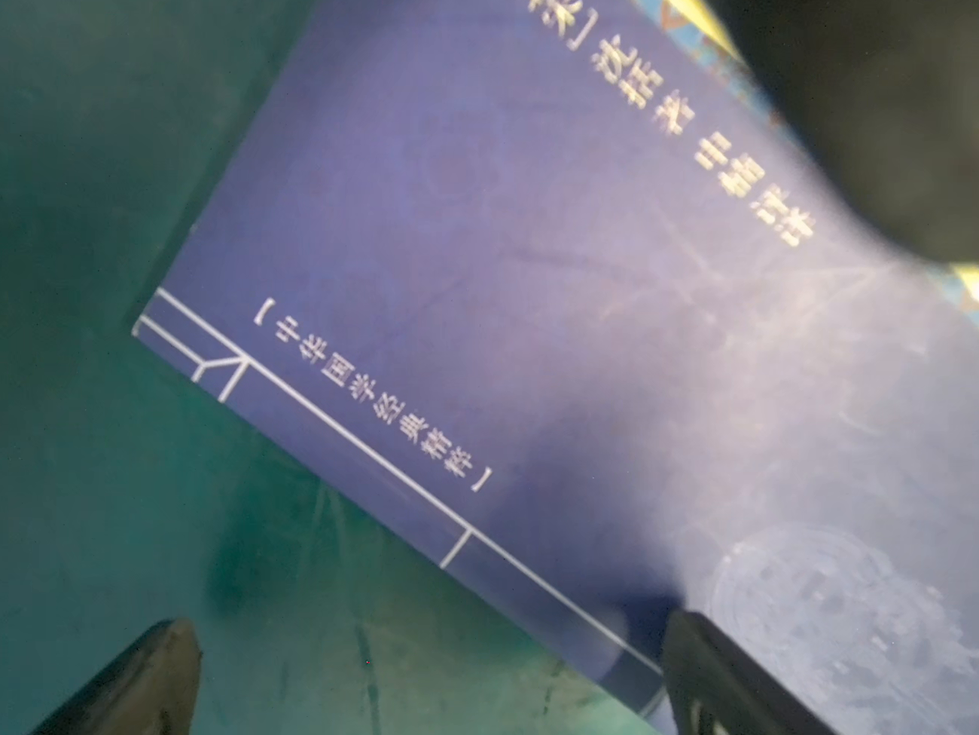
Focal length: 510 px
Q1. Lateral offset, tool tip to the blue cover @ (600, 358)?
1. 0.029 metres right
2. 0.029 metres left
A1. 1

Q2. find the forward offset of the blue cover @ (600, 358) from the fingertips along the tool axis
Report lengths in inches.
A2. 0.6 inches

